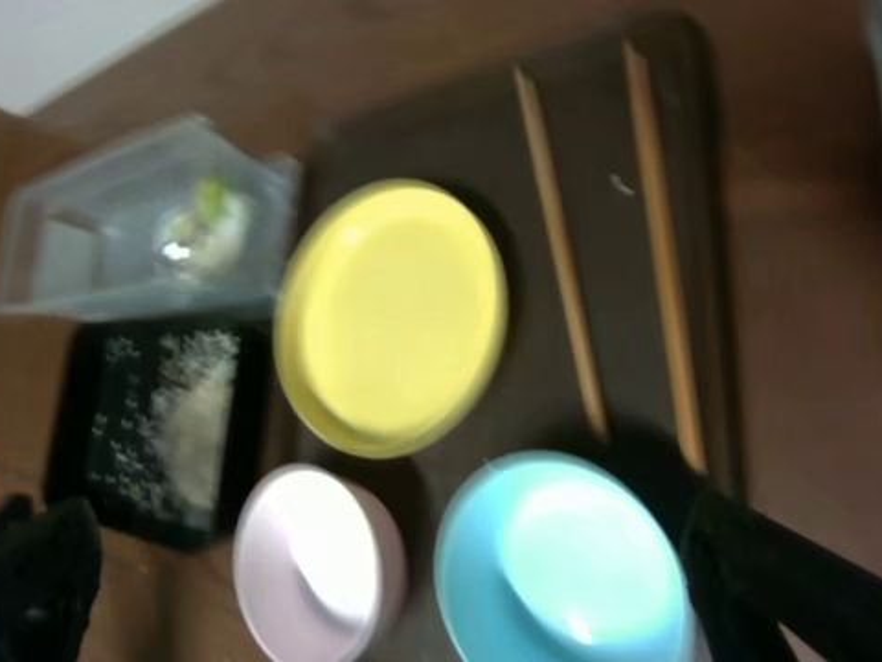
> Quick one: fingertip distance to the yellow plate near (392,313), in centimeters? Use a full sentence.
The yellow plate near (392,313) is located 32.7 cm from the end effector's fingertips.
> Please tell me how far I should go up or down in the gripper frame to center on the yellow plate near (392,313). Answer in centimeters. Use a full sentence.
The up/down move of the end effector in its own frame that lines it up with the yellow plate near (392,313) is 9.3 cm down.
